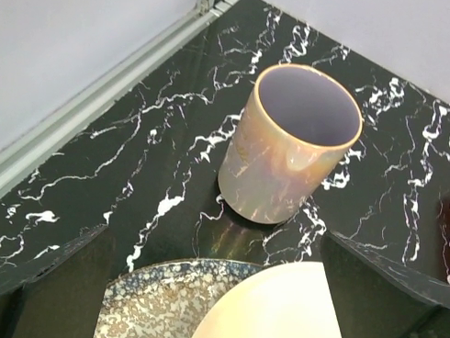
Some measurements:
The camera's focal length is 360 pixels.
Operator: How far in front of the end effector tip, along its axis, is the speckled plate at <153, 309>? Report lengths in cm. Roughly is fine.
Robot: 2cm
Operator: Work out how far the gripper fingertips are from the mauve cup. Report lengths in cm. Roughly is fine.
Robot: 20cm
Operator: does the gripper need to shift left to line up with the pale cream plate at <268, 337>
Answer yes or no.
Robot: no
Operator: how much left or right till im lined up with the speckled plate at <153, 309>
Report lengths in cm. Roughly is fine.
Robot: 5cm left
